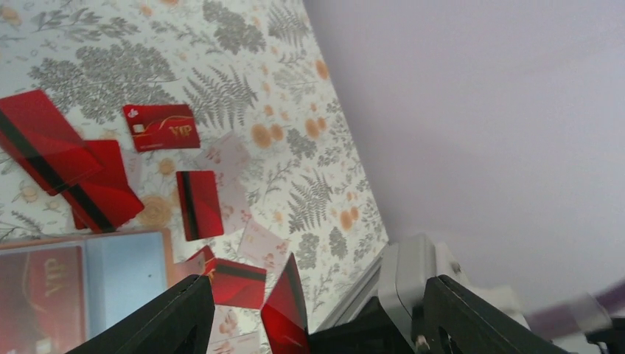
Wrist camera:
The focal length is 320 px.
Please give distance of pixel (92,222) from pixel (271,132).
a. 11.7 in
b. 6.4 in
a
Please give distance of pixel (587,163) from pixel (129,56).
a. 29.9 in
b. 52.7 in
c. 93.0 in
d. 164.1 in
a
Please give distance of pixel (299,184) from pixel (284,170).
a. 0.8 in
b. 1.7 in
b
Quick one: depth of pixel (92,222)?
a. 39.4 in
b. 11.8 in
c. 6.4 in
d. 21.6 in
b
Which is closer to where the photo was taken from, pixel (547,306) or pixel (587,163)?
a. pixel (587,163)
b. pixel (547,306)
a
9 in: is pixel (284,170) farther than that from the camera?
a. Yes
b. No
a
